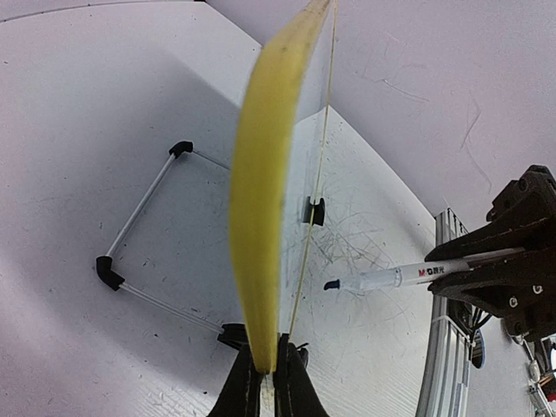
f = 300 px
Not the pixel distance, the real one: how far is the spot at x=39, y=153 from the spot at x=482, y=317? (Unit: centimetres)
65.6 cm.
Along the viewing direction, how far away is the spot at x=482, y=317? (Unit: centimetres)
40.6 cm.
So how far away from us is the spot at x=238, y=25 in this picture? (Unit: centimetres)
58.9 cm.
